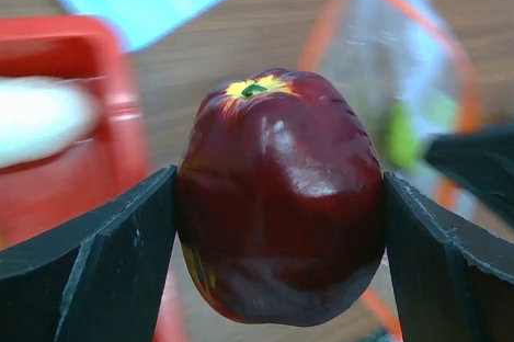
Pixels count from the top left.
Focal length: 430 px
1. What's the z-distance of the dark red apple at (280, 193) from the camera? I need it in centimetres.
about 11.3 cm
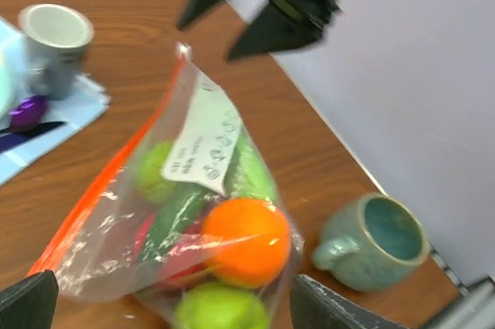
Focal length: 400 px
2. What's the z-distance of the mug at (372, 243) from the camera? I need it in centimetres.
about 42.3 cm
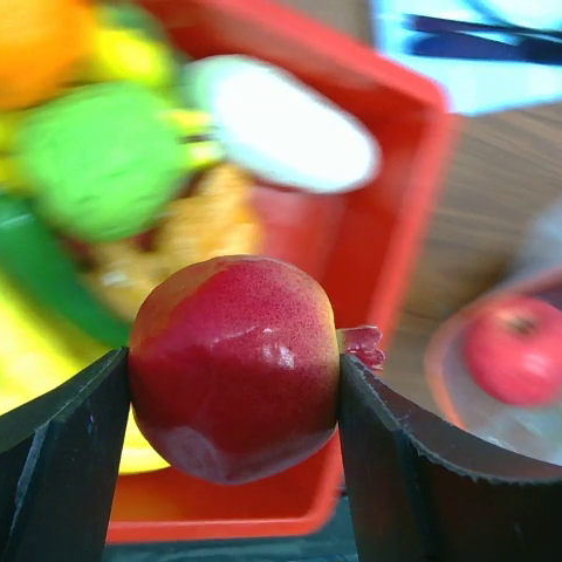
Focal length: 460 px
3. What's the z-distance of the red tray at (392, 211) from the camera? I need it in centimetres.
about 28.1 cm
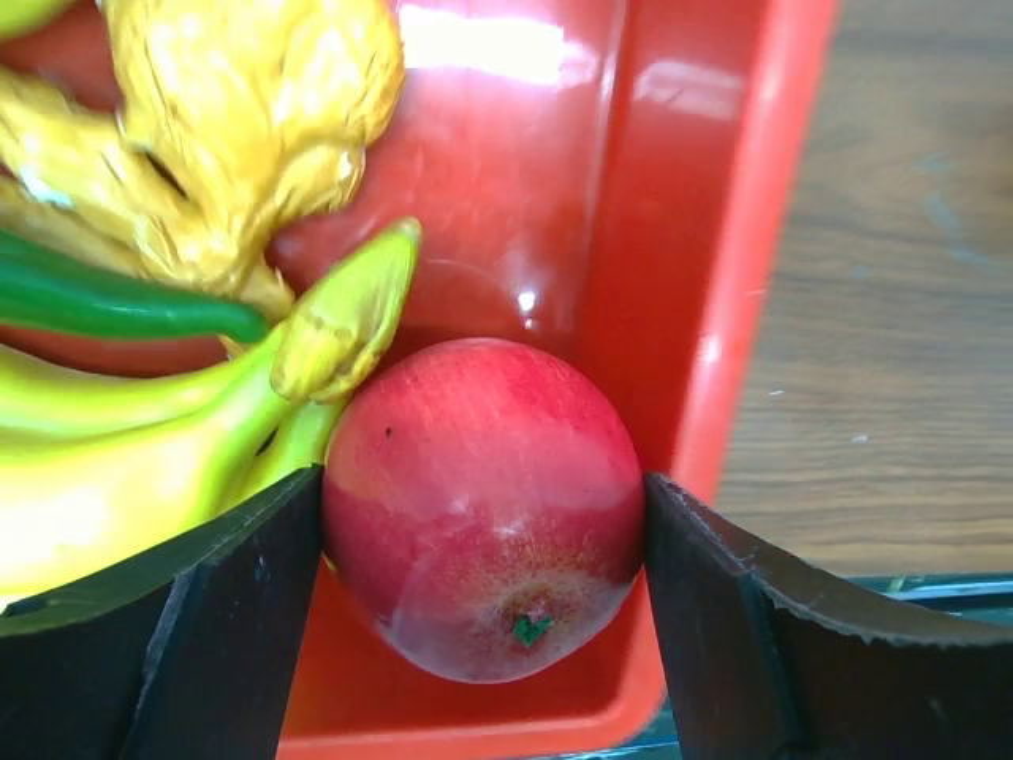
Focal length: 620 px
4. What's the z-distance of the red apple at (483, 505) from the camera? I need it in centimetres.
about 11.4 cm
